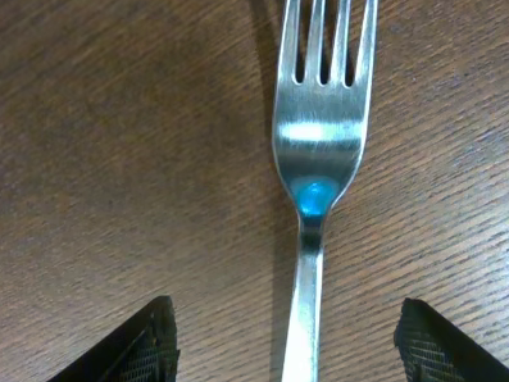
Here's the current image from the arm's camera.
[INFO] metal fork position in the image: 321,130
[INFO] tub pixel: no tub in view
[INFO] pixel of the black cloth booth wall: black cloth booth wall not visible
